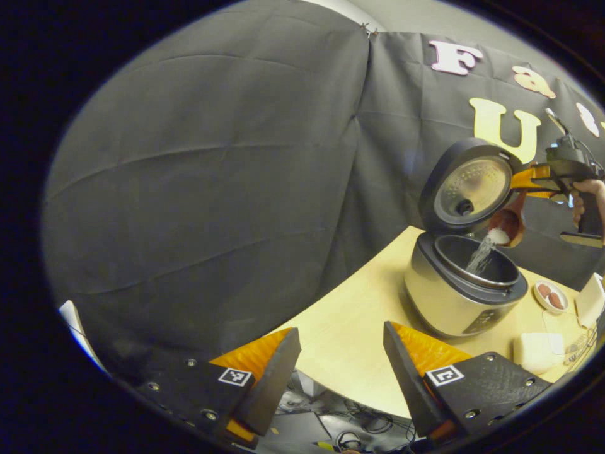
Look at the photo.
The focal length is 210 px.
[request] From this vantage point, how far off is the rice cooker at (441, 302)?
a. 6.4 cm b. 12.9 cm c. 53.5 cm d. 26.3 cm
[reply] d
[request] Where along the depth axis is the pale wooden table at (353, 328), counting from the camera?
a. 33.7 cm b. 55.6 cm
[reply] a
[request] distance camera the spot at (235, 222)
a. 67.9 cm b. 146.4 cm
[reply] a
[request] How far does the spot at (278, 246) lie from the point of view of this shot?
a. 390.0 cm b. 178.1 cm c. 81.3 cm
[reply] c
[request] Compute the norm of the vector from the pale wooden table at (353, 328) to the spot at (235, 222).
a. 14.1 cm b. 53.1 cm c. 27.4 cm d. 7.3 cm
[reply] b
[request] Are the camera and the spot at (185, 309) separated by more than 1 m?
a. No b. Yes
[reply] a
